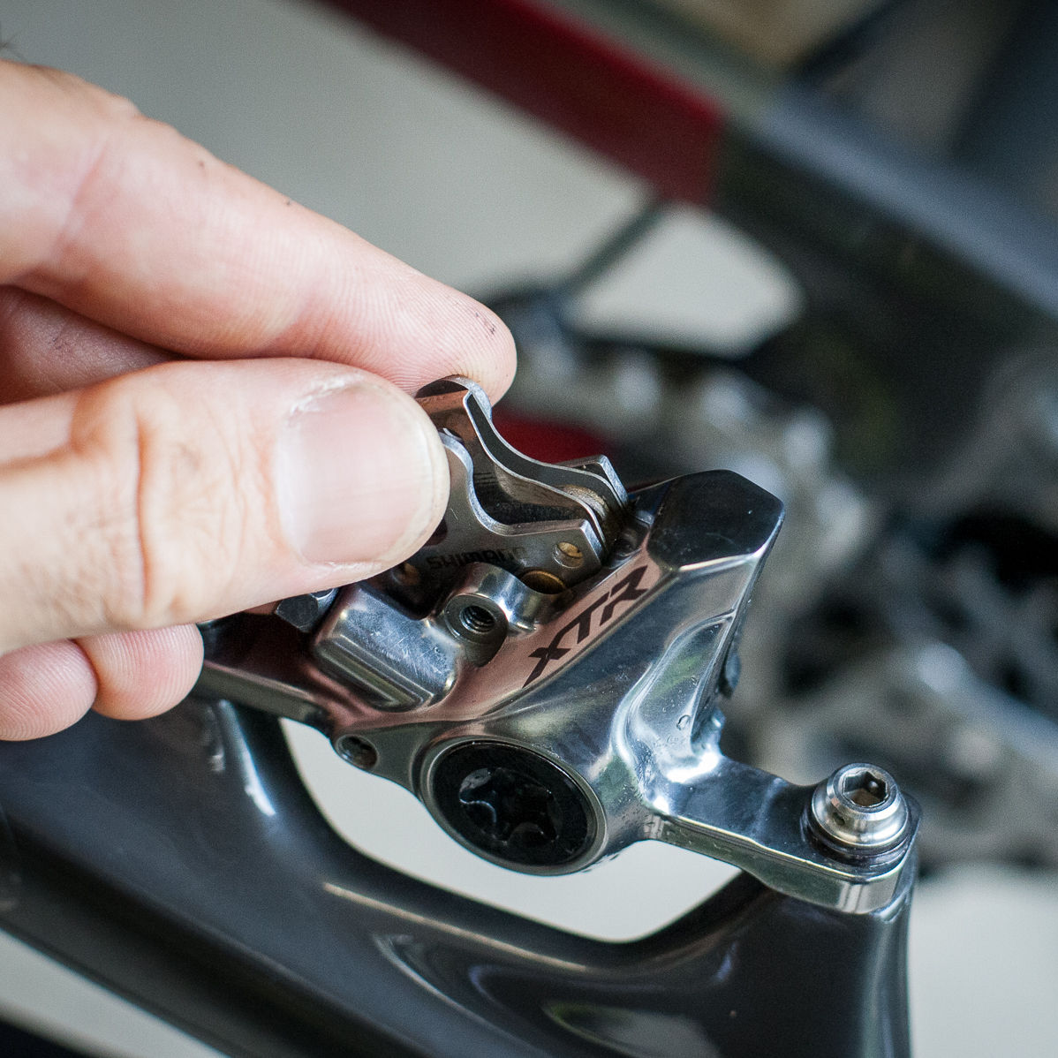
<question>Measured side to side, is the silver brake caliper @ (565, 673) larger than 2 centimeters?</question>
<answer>Yes</answer>
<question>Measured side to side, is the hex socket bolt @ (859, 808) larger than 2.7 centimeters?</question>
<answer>No</answer>
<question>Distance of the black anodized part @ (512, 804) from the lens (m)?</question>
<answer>0.214 meters</answer>
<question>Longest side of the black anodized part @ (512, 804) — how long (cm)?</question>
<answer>2.0 centimeters</answer>
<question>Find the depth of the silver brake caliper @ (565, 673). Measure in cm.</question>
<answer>20.1 centimeters</answer>
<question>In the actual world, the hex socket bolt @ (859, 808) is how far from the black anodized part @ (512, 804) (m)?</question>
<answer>0.039 meters</answer>
